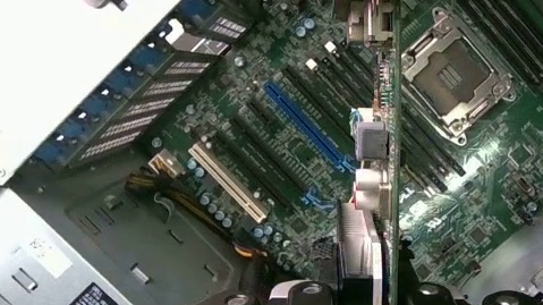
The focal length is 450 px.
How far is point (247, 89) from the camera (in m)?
0.38
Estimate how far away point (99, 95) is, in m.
0.26
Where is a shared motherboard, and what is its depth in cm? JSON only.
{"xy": [259, 136], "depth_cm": 38.2}
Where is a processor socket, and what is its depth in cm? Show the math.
Location: (455, 77)
Endpoints: (418, 39), (487, 111)
Apparent size = sqrt((487 - 418)^2 + (111 - 39)^2) = 100 px
True size: about 8.4 cm
Depth = focal length * true size / apparent size = 450 * 8.4 / 100 = 37.8 cm
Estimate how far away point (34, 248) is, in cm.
24.5
